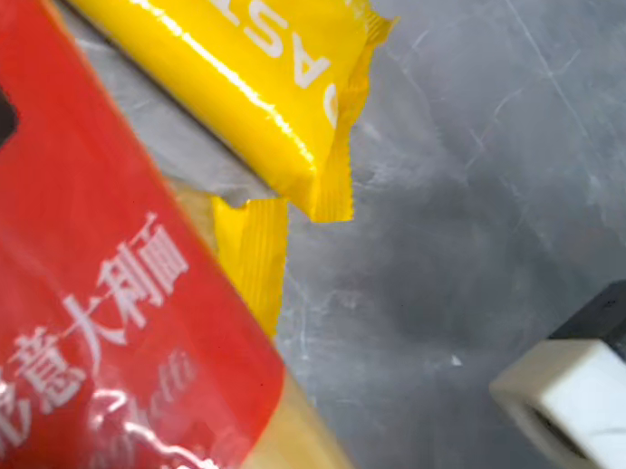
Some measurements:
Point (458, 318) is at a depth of 27.4 cm.
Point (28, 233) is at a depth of 8.2 cm.
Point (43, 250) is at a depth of 8.3 cm.
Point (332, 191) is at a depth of 19.6 cm.
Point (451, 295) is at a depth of 27.4 cm.
